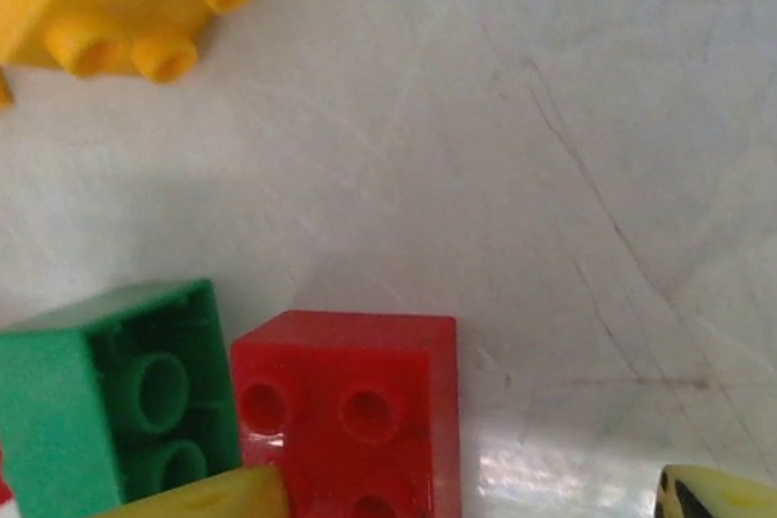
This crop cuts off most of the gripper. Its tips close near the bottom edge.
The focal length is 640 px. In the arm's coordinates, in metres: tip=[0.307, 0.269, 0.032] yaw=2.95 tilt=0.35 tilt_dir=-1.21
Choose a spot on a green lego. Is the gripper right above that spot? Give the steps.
Green lego: at (109, 395)
Where the gripper would land: (492, 440)
Offset right in the image ≈ -0.054 m
Offset up in the image ≈ 0.014 m
Image right, in the arm's axes = (cos(yaw), sin(yaw)) = (cos(2.95), sin(2.95)) = (-0.982, 0.190)
Image up, in the arm's axes = (-sin(yaw), cos(yaw)) = (-0.190, -0.982)
Move = offset right * image right + offset up * image up = -0.054 * (-0.982, 0.190) + 0.014 * (-0.190, -0.982) = (0.050, -0.024) m
Target = tip + move = (0.307, 0.269) + (0.050, -0.024) = (0.357, 0.245) m
Distance to move = sqrt(0.050^2 + (-0.024)^2) = 0.055 m
Lined up (within 0.02 m)? 0.055 >= 0.02, so no
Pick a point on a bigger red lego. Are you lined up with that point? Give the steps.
Bigger red lego: at (347, 395)
Where the gripper would land: (492, 440)
Offset right in the image ≈ -0.017 m
Offset up in the image ≈ 0.016 m
Image right, in the arm's axes = (cos(yaw), sin(yaw)) = (cos(2.95), sin(2.95)) = (-0.982, 0.190)
Image up, in the arm's axes = (-sin(yaw), cos(yaw)) = (-0.190, -0.982)
Move = offset right * image right + offset up * image up = -0.017 * (-0.982, 0.190) + 0.016 * (-0.190, -0.982) = (0.014, -0.019) m
Target = tip + move = (0.307, 0.269) + (0.014, -0.019) = (0.321, 0.250) m
Distance to move = sqrt(0.014^2 + (-0.019)^2) = 0.024 m
Lined up (within 0.02 m)? 0.024 >= 0.02, so no
